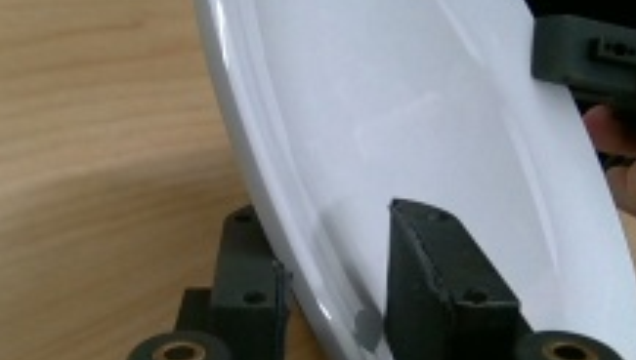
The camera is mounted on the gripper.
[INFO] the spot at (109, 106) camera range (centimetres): 22.2
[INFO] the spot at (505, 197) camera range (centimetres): 21.4
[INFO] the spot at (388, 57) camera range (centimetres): 18.7
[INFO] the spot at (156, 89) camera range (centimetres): 24.2
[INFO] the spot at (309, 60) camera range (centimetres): 15.4
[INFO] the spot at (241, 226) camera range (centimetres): 9.7
